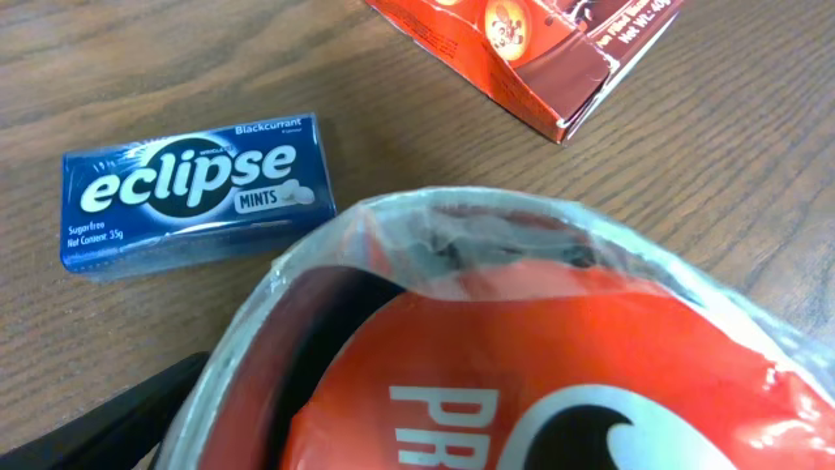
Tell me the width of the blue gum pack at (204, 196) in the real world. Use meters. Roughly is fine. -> Just about 0.04 m.
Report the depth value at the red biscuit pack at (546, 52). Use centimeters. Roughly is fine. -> Maybe 14 cm.
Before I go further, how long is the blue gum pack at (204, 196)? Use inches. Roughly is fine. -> 3 in.
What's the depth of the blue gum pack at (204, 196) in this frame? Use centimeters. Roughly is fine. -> 12 cm, roughly.
